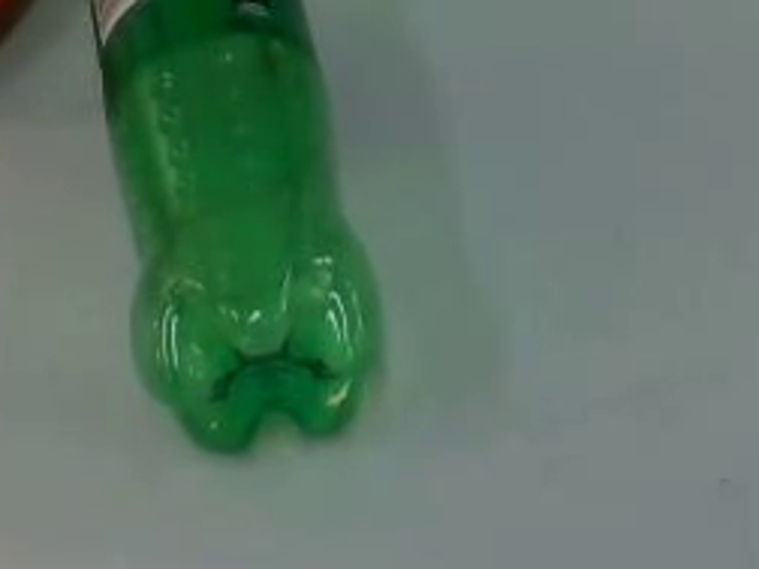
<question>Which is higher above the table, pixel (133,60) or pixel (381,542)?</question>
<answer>pixel (133,60)</answer>
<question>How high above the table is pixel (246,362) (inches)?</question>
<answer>1.4</answer>
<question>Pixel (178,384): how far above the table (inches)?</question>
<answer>1.1</answer>
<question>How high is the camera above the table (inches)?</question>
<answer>15.5</answer>
